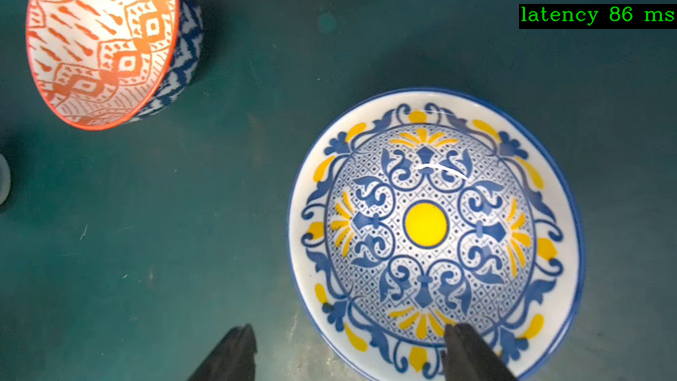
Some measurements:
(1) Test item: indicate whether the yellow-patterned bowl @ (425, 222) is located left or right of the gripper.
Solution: right
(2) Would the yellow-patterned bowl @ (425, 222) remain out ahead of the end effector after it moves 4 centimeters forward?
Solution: yes
